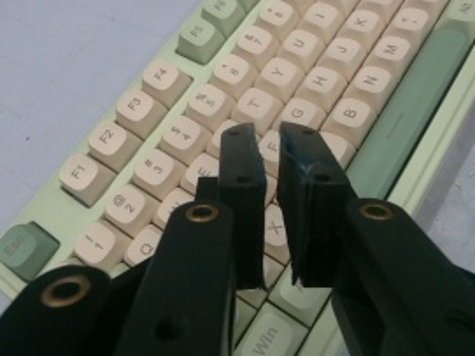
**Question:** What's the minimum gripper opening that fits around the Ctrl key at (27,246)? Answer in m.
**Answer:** 0.020 metres

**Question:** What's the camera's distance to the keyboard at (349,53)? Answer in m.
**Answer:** 0.168 metres

